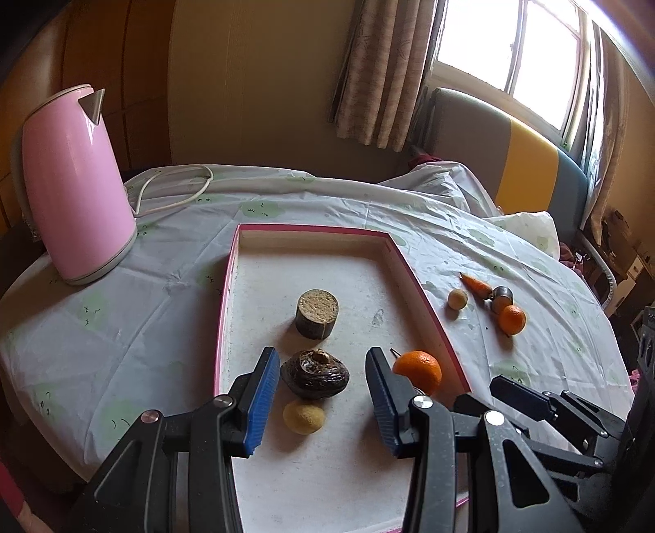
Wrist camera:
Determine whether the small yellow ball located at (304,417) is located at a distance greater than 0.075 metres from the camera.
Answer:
Yes.
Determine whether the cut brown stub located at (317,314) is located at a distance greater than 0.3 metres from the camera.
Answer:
No.
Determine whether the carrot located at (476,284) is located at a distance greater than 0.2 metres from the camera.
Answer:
Yes.
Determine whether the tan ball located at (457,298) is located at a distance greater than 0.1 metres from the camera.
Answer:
Yes.
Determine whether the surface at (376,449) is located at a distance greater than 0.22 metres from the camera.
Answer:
No.
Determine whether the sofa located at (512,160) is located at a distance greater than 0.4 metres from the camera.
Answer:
Yes.
